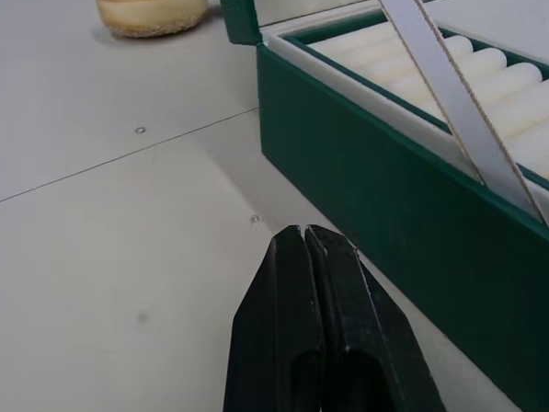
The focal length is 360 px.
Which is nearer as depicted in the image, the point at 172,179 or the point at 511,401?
the point at 511,401

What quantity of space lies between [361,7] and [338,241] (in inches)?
5.35

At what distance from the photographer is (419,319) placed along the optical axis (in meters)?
0.13

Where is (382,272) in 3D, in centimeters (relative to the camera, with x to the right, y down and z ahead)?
(4.1, 2.5, 13.9)

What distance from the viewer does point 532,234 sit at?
82mm

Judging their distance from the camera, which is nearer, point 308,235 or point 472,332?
point 308,235

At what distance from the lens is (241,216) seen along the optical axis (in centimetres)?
16.2

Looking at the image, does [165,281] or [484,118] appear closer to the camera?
[484,118]

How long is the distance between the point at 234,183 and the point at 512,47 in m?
0.13

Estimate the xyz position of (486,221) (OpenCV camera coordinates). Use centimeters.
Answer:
(5.3, 0.4, 9.0)

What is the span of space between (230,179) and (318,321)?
12.5 cm

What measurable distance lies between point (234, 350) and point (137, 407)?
0.07 m

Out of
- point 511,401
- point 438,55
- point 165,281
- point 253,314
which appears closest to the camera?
point 253,314

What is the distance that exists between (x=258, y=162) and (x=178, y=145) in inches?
1.86

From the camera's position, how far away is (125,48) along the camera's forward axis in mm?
297

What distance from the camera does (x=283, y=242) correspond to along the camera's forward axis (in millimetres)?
80

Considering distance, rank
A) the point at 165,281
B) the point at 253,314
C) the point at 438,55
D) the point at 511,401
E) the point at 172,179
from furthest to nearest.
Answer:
the point at 172,179 → the point at 165,281 → the point at 511,401 → the point at 438,55 → the point at 253,314

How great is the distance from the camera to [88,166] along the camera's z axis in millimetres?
188

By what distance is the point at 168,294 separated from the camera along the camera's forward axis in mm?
134

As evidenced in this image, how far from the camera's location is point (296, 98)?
0.14 meters

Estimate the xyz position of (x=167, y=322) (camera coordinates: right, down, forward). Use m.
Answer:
(-0.037, 0.041, 0.127)

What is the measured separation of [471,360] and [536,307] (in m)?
0.04

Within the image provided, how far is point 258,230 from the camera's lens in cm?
15.6
